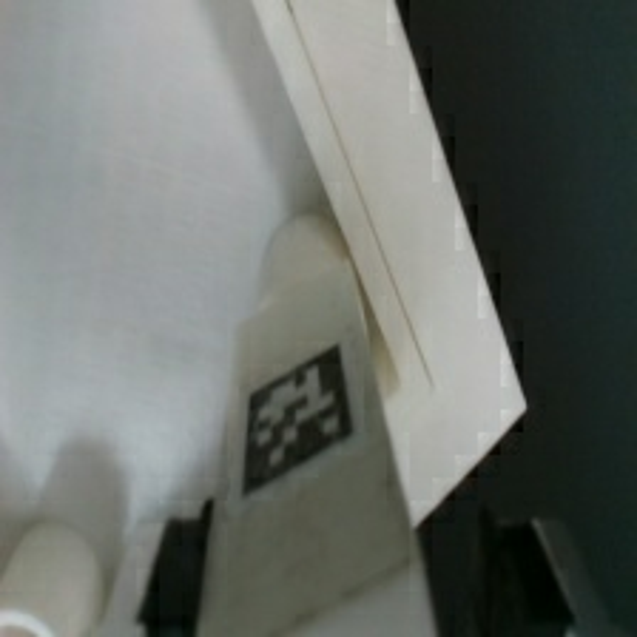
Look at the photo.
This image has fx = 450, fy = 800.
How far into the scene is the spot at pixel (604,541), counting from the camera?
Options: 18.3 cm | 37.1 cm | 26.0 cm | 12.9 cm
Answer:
18.3 cm
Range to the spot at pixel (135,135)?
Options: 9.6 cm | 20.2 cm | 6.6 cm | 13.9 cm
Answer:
13.9 cm
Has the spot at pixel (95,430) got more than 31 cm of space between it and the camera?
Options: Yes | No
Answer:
No
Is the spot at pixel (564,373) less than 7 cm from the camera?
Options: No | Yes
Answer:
No
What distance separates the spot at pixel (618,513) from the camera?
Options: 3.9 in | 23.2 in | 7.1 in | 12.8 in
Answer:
7.1 in
